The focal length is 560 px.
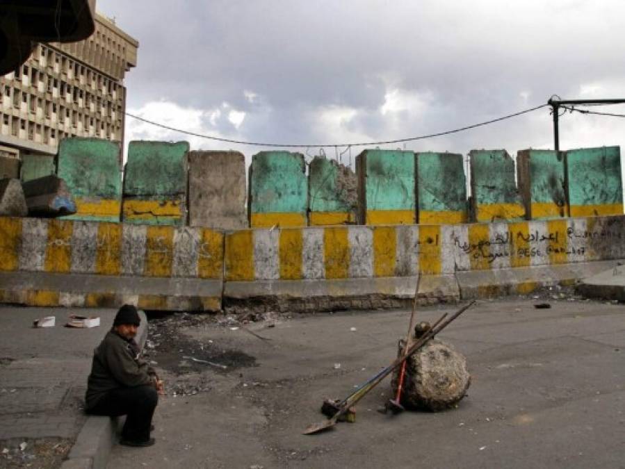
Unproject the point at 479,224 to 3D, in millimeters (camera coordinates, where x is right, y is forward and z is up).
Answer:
(2958, 9977, 173)

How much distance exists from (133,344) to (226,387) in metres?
1.39

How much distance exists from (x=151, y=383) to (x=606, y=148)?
10.8 m

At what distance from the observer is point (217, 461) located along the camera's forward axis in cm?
349

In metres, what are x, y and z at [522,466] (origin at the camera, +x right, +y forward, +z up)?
(1.20, 3.21, -1.33)

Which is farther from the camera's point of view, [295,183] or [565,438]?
[295,183]

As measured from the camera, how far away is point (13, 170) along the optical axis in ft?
34.5

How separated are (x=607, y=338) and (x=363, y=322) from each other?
311 centimetres

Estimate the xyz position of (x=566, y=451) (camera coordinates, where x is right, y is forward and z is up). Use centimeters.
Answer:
(152, 337, -130)

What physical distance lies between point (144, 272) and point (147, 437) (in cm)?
522

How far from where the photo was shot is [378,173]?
10492mm

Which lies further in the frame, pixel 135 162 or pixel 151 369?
pixel 135 162

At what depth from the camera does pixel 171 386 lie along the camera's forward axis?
511cm

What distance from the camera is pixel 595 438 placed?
11.6 feet

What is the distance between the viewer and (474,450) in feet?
11.5

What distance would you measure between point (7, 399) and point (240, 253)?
526 cm

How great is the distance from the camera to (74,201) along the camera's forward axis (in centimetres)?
900

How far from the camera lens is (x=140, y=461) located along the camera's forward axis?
3467 millimetres

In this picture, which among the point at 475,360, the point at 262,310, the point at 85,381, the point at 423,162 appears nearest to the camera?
the point at 85,381

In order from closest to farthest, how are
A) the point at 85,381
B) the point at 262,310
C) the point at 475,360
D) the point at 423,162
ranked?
the point at 85,381 < the point at 475,360 < the point at 262,310 < the point at 423,162

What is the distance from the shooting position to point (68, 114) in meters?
62.2

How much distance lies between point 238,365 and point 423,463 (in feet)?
9.54

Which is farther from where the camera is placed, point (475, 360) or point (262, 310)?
point (262, 310)
